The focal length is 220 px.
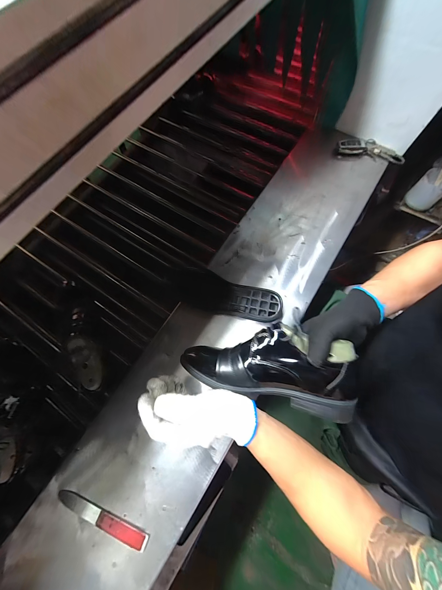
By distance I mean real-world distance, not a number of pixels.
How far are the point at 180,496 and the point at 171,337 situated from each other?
26.4 centimetres

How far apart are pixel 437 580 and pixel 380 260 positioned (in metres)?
1.224

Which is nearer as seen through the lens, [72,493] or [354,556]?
[354,556]

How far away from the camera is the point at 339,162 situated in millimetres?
577

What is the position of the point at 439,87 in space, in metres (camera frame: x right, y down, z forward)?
(0.448, -0.427, 0.449)

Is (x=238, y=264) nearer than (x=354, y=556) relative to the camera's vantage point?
No

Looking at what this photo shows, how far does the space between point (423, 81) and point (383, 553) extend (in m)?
0.782

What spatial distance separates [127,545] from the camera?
1.131ft

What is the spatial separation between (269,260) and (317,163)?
12.40 inches

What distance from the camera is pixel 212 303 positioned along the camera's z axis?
452 millimetres

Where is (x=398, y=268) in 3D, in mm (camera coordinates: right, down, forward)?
(301, -46, 370)

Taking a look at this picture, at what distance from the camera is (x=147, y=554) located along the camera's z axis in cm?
34.0

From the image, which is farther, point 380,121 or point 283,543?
point 283,543

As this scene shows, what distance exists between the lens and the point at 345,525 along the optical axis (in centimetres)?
26.9

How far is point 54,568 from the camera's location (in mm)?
338

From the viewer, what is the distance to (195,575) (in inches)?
31.94

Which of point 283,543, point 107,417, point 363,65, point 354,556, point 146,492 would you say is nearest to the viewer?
point 354,556

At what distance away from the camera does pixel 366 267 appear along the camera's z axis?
1.124 meters

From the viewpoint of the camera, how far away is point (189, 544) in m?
0.424

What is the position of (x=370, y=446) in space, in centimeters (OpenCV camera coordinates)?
(23.9, 24.2, 34.8)

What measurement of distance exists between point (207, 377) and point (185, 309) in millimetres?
166

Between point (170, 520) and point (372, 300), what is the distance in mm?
474

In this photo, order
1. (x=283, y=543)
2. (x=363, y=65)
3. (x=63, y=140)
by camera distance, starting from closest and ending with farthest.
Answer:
1. (x=63, y=140)
2. (x=363, y=65)
3. (x=283, y=543)
